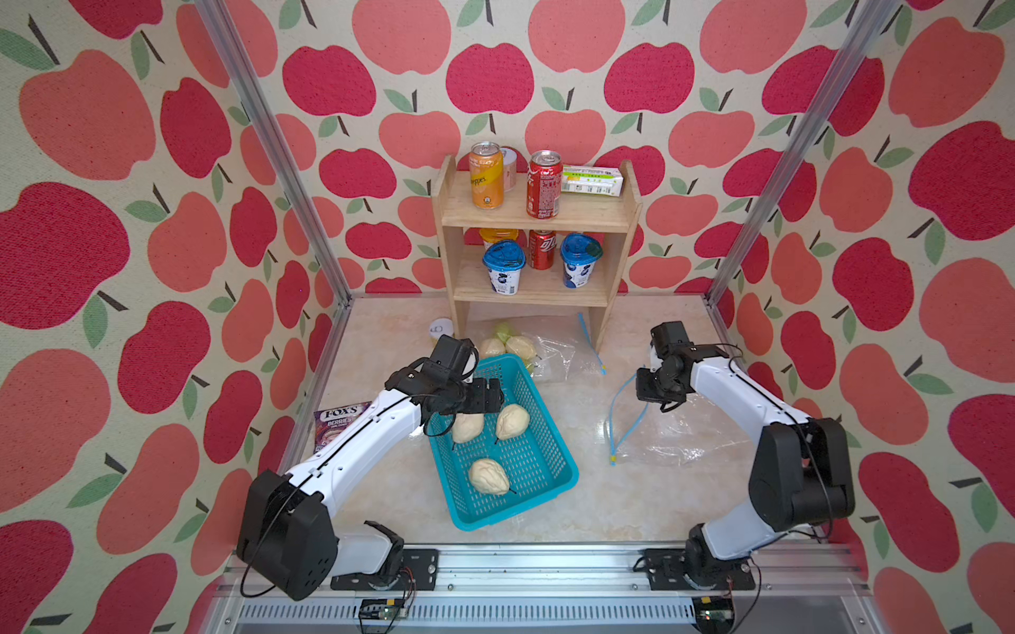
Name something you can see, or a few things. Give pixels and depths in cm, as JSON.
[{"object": "wooden two-tier shelf", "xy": [543, 289], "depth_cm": 95.5}, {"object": "small red can lower shelf", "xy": [541, 244], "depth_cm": 92.1}, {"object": "yellow cup lower shelf", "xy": [489, 236], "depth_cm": 93.2}]
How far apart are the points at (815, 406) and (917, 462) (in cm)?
21.6
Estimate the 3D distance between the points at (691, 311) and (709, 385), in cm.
66.6
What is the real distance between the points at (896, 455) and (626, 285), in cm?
74.6
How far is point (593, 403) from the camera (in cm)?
99.9
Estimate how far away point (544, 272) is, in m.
0.990
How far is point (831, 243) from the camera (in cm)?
81.2
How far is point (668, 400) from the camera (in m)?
0.816
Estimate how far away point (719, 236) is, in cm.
109.9
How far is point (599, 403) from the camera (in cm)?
99.8
